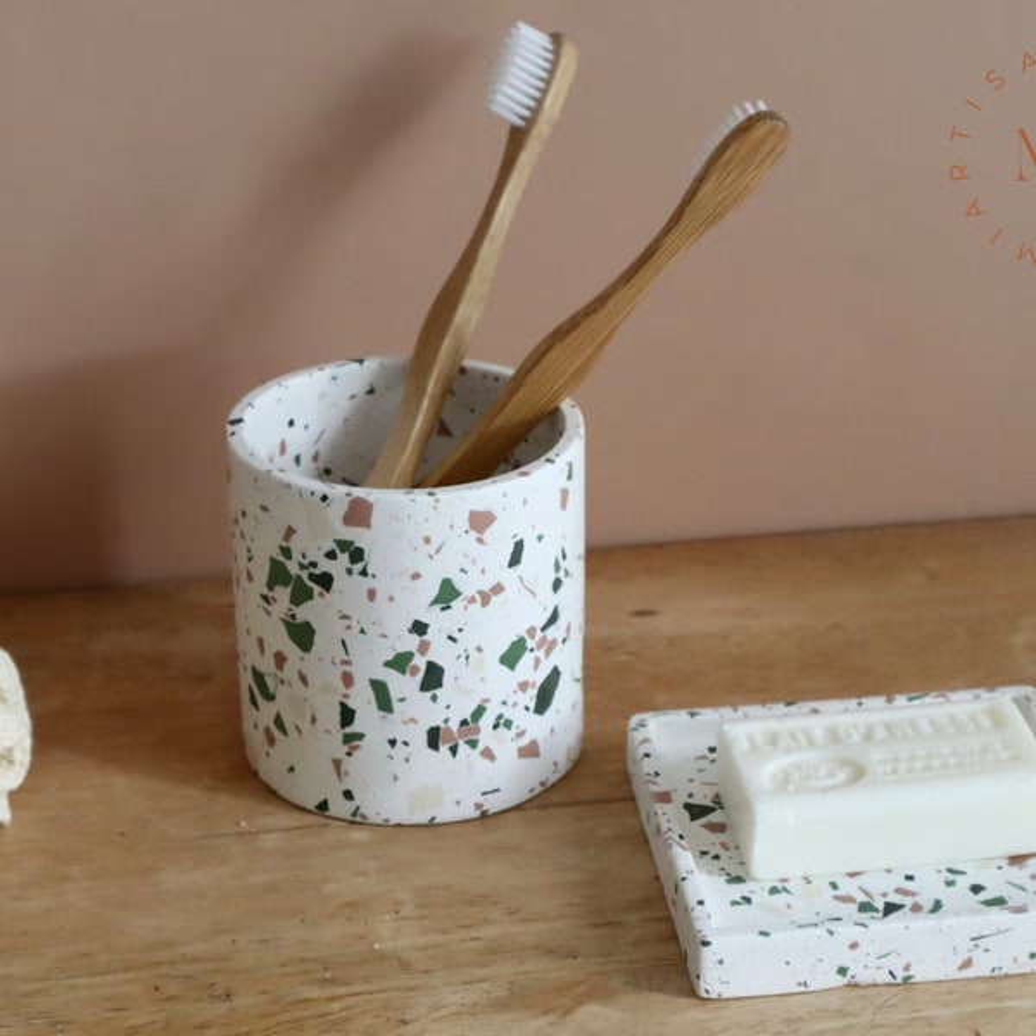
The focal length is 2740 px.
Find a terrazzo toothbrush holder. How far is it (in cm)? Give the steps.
Location: (404, 605)
Endpoints: (346, 363), (456, 819)
Apparent span = √((456 - 346)² + (819 - 363)²) = 469 px
Actual span ≈ 11.0 cm
Depth = focal length × actual span / apparent span = 2740 × 11.0 / 469 = 64.3 cm
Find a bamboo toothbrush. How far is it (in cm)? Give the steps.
Location: (473, 271)
Endpoints: (394, 486), (553, 33)
Apparent span = √((553 - 394)² + (486 - 33)²) = 480 px
Actual span ≈ 11.9 cm
Depth = focal length × actual span / apparent span = 2740 × 11.9 / 480 = 67.9 cm
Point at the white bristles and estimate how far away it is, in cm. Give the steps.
Location: (520, 73)
Endpoints: (508, 121), (532, 28)
Apparent span = √((532 - 508)² + (121 - 28)²) = 96 px
Actual span ≈ 2.4 cm
Depth = focal length × actual span / apparent span = 2740 × 2.4 / 96 = 68.5 cm
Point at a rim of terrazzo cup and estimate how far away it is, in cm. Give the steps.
Location: (337, 487)
Endpoints: (227, 429), (579, 439)
Apparent span = √((579 - 227)² + (439 - 429)²) = 352 px
Actual span ≈ 8.4 cm
Depth = focal length × actual span / apparent span = 2740 × 8.4 / 352 = 65.4 cm
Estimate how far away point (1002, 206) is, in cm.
75.7
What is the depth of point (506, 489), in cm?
63.0
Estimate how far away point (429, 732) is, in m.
0.645
